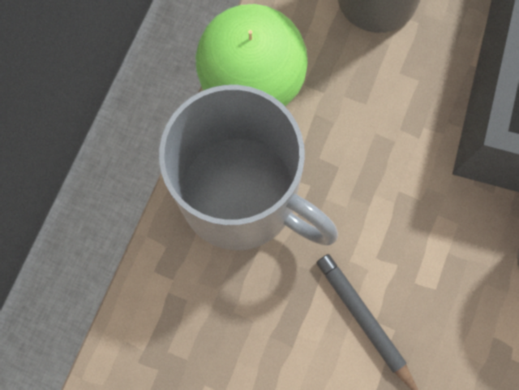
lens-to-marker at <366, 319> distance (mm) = 470
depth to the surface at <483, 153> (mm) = 448
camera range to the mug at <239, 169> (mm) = 503
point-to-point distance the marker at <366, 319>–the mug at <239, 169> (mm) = 142
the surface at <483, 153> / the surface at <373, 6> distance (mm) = 134
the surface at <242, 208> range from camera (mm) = 496
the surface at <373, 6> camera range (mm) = 488
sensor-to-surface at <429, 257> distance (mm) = 492
